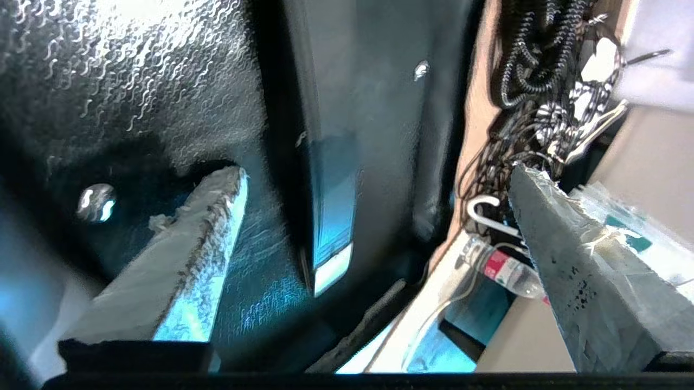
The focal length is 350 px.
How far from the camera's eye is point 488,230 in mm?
792

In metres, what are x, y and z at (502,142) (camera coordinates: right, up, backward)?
(0.301, 0.110, -0.679)

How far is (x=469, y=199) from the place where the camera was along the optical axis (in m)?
0.72

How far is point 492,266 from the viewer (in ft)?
2.67

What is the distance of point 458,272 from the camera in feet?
2.83

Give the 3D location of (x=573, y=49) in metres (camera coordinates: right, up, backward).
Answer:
(0.405, 0.268, -0.621)

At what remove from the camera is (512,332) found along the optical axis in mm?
832

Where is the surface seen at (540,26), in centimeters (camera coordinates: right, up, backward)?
(27.7, 24.7, -49.7)

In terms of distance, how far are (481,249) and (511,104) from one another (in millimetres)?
357

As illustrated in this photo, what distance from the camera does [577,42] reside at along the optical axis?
0.62 meters

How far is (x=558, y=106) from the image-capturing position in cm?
70.9

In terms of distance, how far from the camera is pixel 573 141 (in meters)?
0.82

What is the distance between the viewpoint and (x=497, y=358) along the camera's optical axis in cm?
81.9
